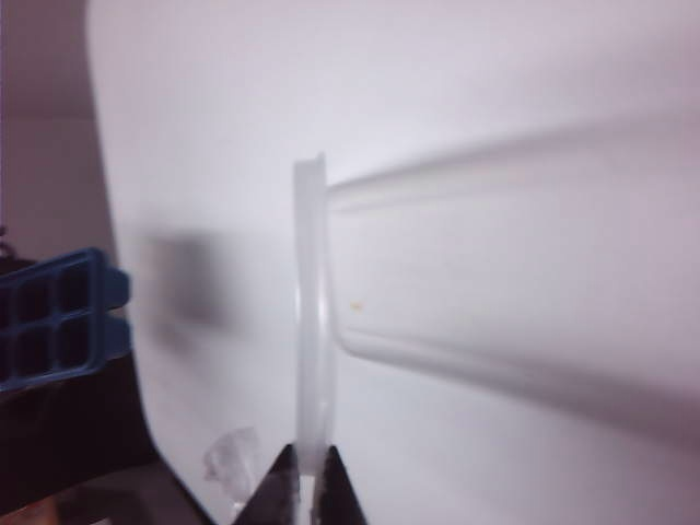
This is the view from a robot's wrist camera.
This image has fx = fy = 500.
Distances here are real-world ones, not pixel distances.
how far apart the point at column 504, row 477 and the point at column 155, row 201
No need to be exact.
349 mm
Tell me the distance between the camera and the point at column 108, row 111. No need to be exact.
488 mm
Find the depth of the point at column 345, row 88. No need to be exact.
193 mm
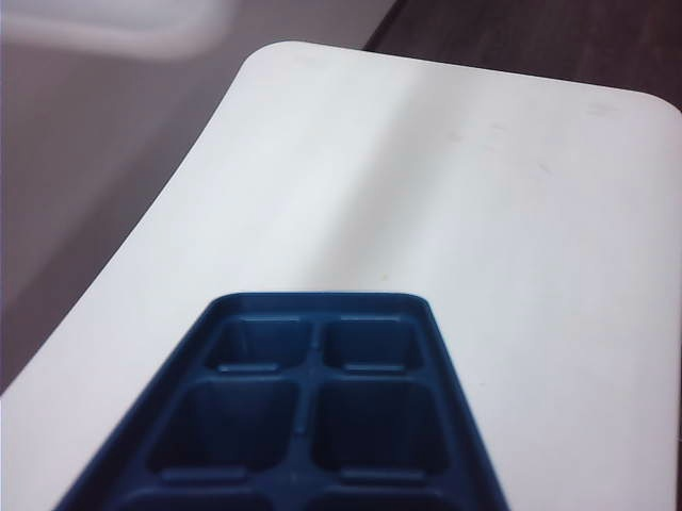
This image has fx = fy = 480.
how far apart the point at column 370, row 157 and the table at column 480, row 234
No need to be exact.
132 mm
Tell me the distance between the camera and the table at column 480, row 234. No need to be exact.
390 mm
Find the depth of the point at column 612, row 103. No need to be exact.
458 mm
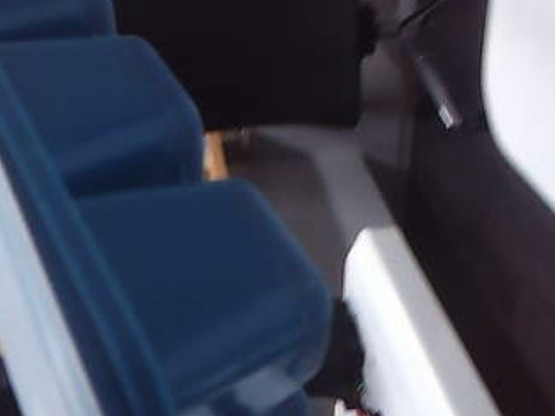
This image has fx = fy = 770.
how far apart the point at column 442, row 51 and the point at column 291, row 50
No need to be exact.
493 mm
Tell me the distance between the camera and the black stand at column 248, row 39. No need to be exact.
1707 mm
Find the depth of the point at column 442, row 51. No need to be exact.
2042 mm
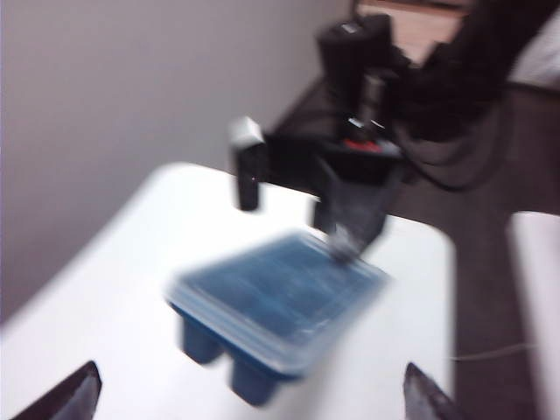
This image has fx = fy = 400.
how far apart the point at column 83, row 379 and the point at column 520, row 223
No need to be exact.
486 mm
Tell me the distance between the camera and the point at column 479, row 294. No need to be exact.
1336 mm
Find the depth of the point at column 466, row 223. No need to be exact.
1622 mm
